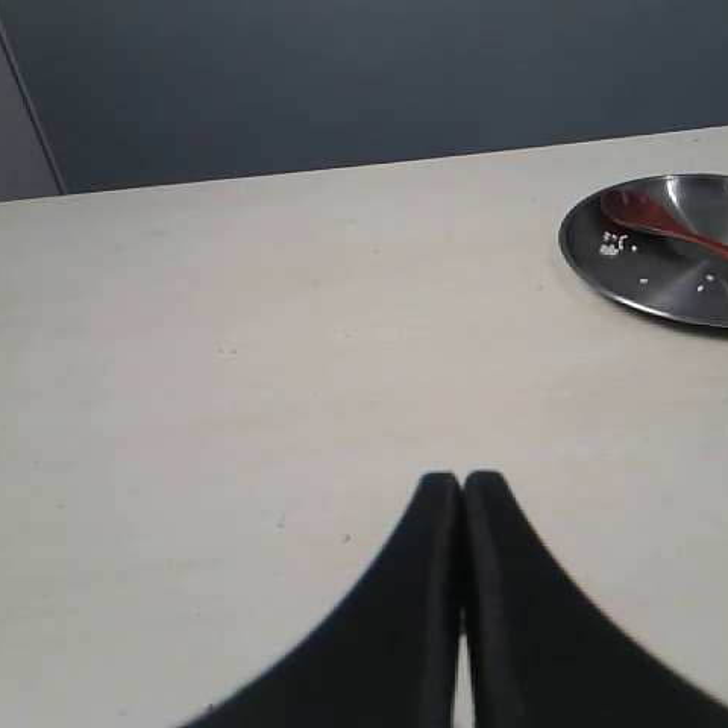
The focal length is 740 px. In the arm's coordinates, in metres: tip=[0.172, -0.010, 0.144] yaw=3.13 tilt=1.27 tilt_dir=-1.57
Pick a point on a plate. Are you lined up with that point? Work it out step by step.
Plate: pixel (662, 276)
Going straight down, the gripper lands: below the image
Error right in the image ≈ 0.127 m
Error up in the image ≈ 0.320 m
Image right, in the arm's axes = (cos(yaw), sin(yaw)) = (cos(3.13), sin(3.13)) = (-1.000, 0.012)
Image up, in the arm's axes = (-sin(yaw), cos(yaw)) = (-0.012, -1.000)
Move = error right · image right + error up · image up = 0.127 · (-1.000, 0.012) + 0.320 · (-0.012, -1.000) = (-0.131, -0.318) m
Goal = tip + move = (0.172, -0.010) + (-0.131, -0.318) = (0.041, -0.328) m
Distance to move = √((-0.131)² + (-0.318)²) = 0.344 m
Lined up (within 0.02 m)? 0.344 ≥ 0.02, so no
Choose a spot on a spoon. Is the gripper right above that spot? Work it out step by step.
Spoon: pixel (628, 208)
Going straight down, the gripper lands: below the image
Error right in the image ≈ 0.119 m
Error up in the image ≈ 0.396 m
Image right, in the arm's axes = (cos(yaw), sin(yaw)) = (cos(3.13), sin(3.13)) = (-1.000, 0.012)
Image up, in the arm's axes = (-sin(yaw), cos(yaw)) = (-0.012, -1.000)
Move = error right · image right + error up · image up = 0.119 · (-1.000, 0.012) + 0.396 · (-0.012, -1.000) = (-0.124, -0.395) m
Goal = tip + move = (0.172, -0.010) + (-0.124, -0.395) = (0.048, -0.405) m
Distance to move = √((-0.124)² + (-0.395)²) = 0.414 m
Lined up (within 0.02 m)? 0.414 ≥ 0.02, so no
